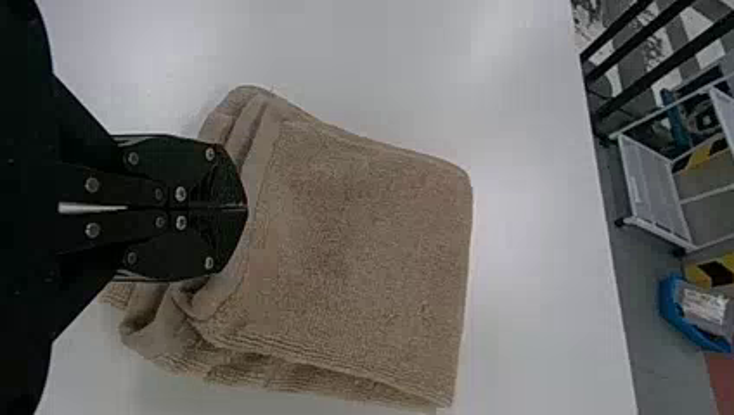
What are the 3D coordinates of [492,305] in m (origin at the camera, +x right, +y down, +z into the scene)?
(0.098, 0.081, 0.305)

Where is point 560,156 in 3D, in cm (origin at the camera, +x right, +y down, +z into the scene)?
(21.5, -5.7, 42.9)

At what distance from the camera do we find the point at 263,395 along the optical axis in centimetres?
21.5

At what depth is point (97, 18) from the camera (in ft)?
0.910

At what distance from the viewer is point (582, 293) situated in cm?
35.0

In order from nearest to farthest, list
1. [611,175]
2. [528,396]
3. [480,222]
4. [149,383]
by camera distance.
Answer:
[149,383], [528,396], [480,222], [611,175]

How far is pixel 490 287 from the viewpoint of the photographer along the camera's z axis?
12.28 inches

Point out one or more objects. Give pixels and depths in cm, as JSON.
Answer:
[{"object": "towel", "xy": [364, 251], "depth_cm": 24.7}]

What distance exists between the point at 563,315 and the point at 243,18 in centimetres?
38.7

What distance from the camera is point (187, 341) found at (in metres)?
0.191

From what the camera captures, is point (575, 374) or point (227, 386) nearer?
point (227, 386)

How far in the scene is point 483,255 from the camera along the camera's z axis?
324 mm

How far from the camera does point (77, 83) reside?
250mm

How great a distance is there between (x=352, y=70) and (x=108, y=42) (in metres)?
0.194

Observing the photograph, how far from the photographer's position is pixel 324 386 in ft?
0.703

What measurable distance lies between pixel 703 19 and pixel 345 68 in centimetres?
491.1

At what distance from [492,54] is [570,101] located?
12.4 cm

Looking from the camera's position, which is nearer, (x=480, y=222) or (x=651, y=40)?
(x=480, y=222)
